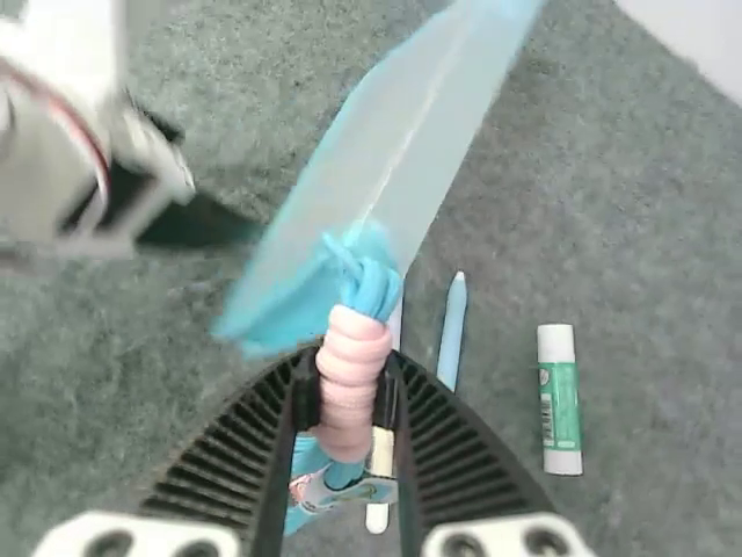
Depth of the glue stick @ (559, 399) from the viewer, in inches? 11.3 inches
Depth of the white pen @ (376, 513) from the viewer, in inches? 10.4 inches
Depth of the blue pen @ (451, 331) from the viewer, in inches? 11.7 inches
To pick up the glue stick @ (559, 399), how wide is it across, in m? 0.020 meters
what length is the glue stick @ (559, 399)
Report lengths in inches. 3.2 inches
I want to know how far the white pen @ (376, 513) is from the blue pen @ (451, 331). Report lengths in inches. 4.1 inches
